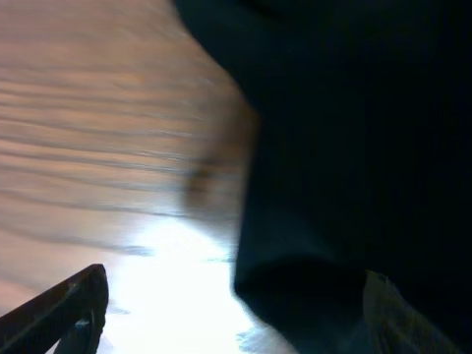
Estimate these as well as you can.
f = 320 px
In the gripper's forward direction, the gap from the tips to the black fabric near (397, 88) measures 41 millimetres.
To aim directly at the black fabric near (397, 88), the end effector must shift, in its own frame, up.
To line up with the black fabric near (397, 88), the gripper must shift right.
